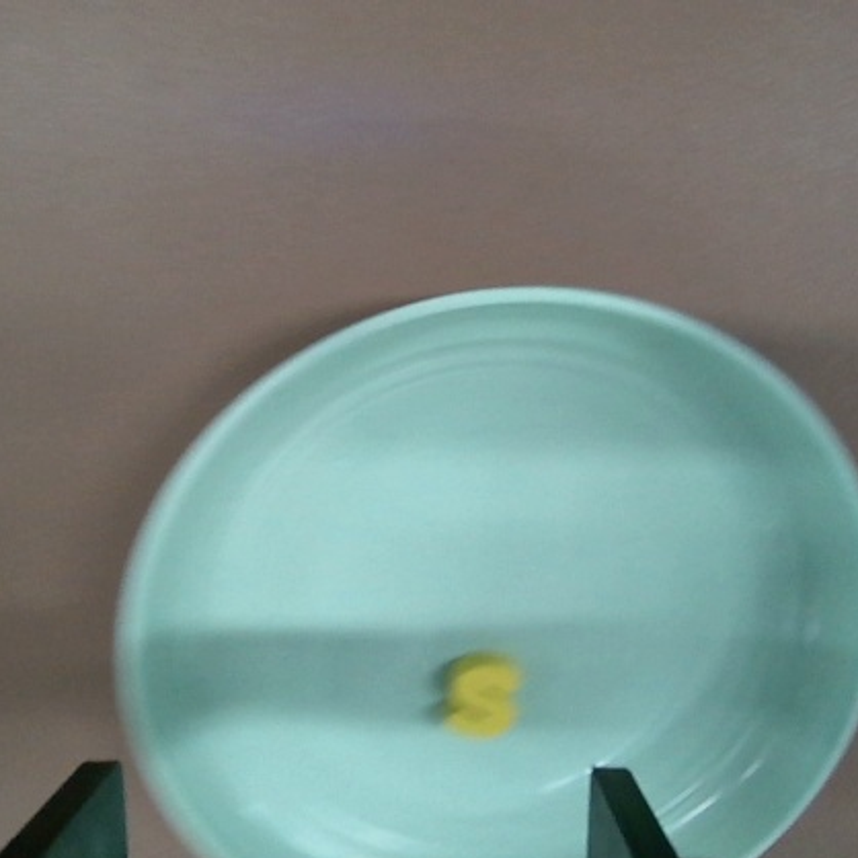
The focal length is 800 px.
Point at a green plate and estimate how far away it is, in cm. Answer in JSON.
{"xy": [269, 413], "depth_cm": 18.6}
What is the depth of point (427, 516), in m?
0.213
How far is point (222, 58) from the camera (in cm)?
18.1
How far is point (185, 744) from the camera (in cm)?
22.1
